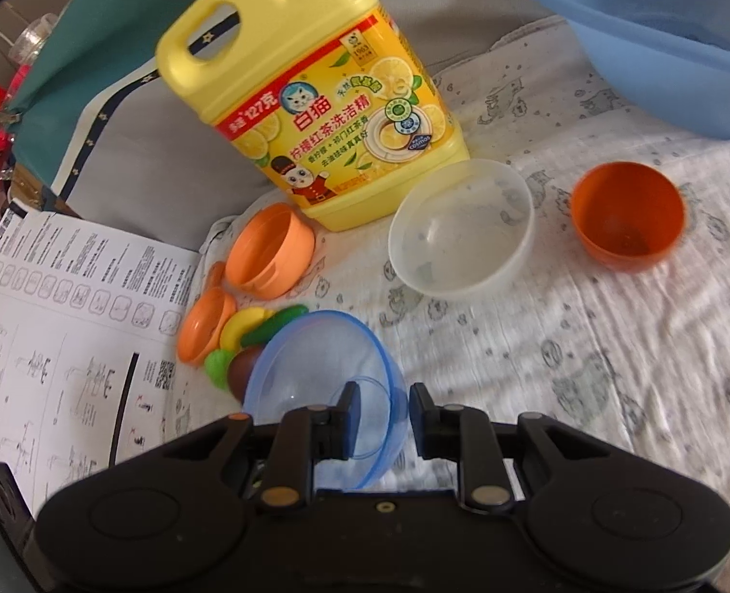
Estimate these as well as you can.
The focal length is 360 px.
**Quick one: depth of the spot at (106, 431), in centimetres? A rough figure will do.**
37 centimetres

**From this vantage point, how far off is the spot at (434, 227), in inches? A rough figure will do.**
10 inches

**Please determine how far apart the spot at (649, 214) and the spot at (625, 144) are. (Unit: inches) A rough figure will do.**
3 inches

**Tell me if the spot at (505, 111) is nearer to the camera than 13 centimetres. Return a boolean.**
false

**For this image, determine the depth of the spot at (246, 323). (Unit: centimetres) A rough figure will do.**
31 centimetres

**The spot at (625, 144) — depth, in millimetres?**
185 millimetres

